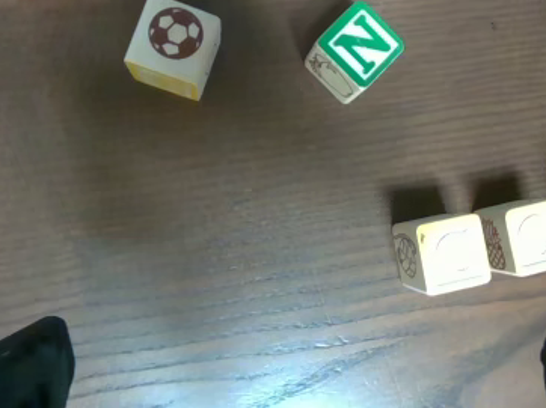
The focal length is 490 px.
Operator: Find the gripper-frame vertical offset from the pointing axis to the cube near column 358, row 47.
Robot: 2.9 cm up.
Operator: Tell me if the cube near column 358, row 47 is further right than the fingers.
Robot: yes
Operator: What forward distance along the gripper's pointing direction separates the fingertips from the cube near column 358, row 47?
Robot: About 13.9 cm.
